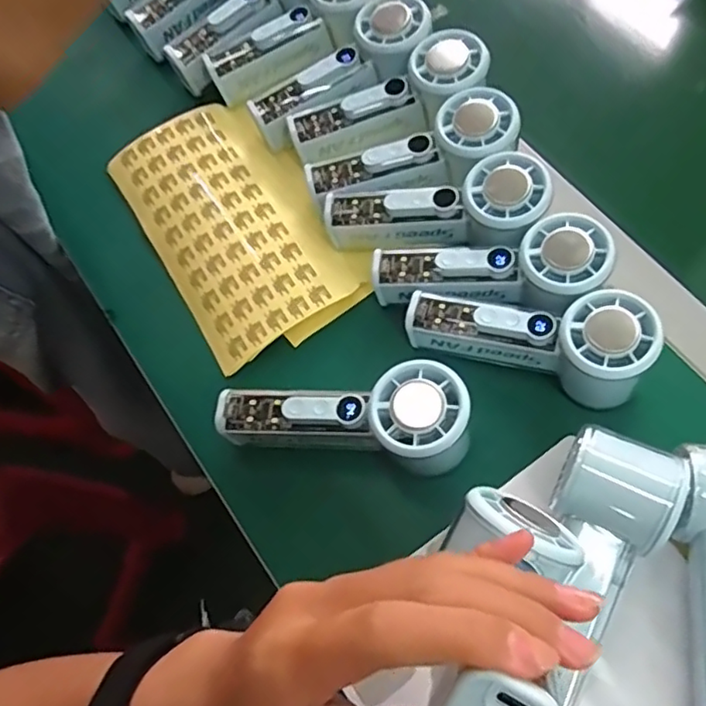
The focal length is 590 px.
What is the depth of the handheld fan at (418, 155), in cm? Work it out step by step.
Endpoints: (318, 205), (518, 109)
Physical size ≈ 15.8 cm
Apparent size = √((518 - 318)² + (205 - 109)²) = 222 px
Distance = focal length × physical size / apparent size = 590 × 15.8 / 222 = 42.0 cm
